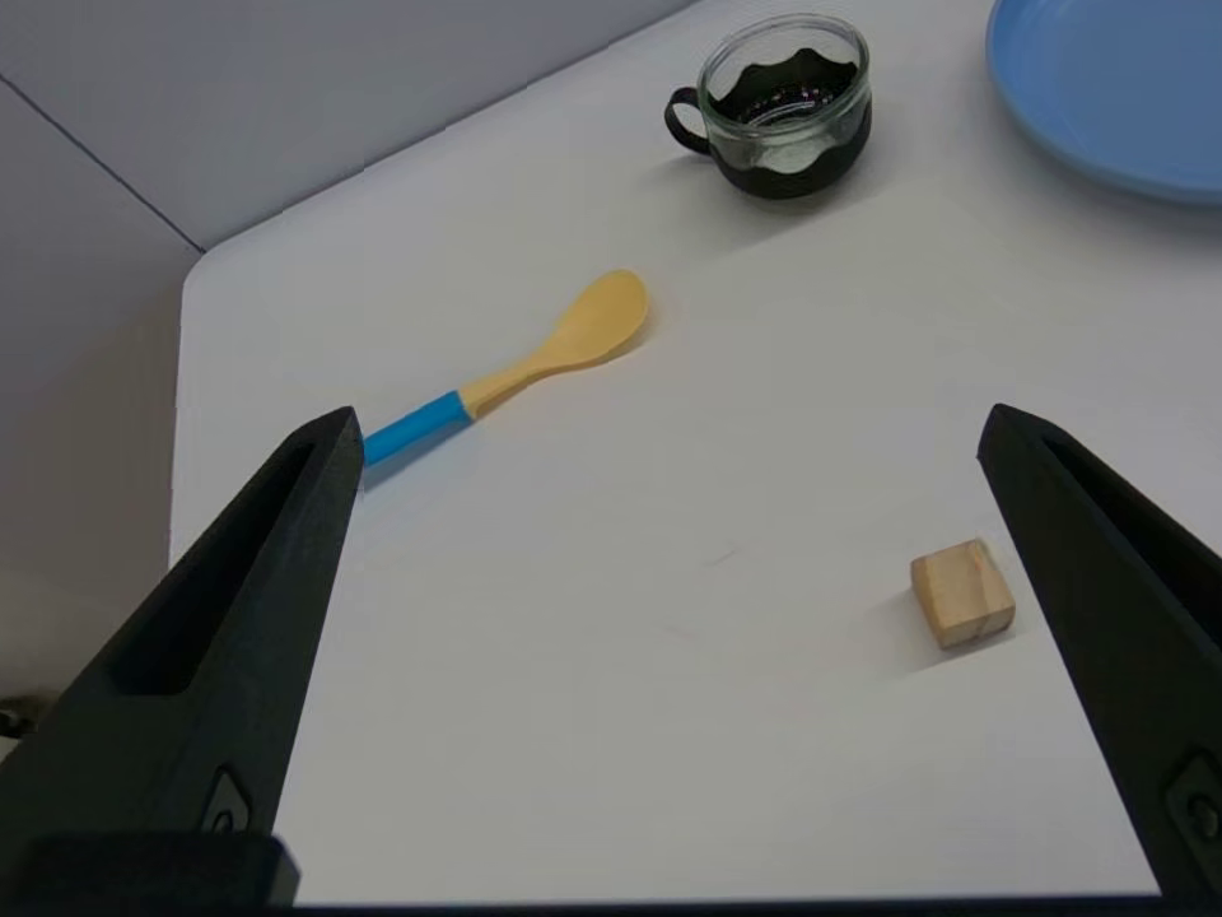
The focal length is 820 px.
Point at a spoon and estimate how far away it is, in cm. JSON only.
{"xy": [605, 316], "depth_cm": 38.9}
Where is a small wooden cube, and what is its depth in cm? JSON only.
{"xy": [961, 590], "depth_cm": 26.5}
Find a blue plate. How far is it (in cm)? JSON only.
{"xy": [1204, 99], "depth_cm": 33.8}
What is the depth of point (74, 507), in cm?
72.5
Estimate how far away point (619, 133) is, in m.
0.456
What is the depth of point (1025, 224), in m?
0.344
